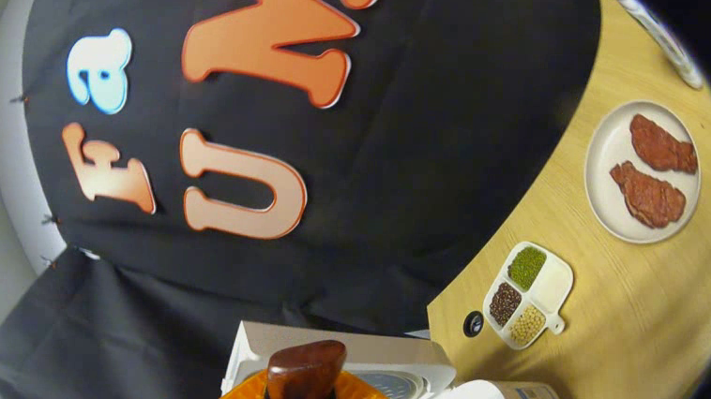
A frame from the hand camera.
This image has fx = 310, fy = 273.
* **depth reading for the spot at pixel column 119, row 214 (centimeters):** 68.5
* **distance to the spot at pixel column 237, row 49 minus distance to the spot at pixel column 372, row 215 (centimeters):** -27.8
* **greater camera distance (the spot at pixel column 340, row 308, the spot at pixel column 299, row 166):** spot at pixel column 340, row 308
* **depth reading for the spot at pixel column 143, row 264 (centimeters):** 82.4
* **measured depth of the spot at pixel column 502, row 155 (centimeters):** 63.2
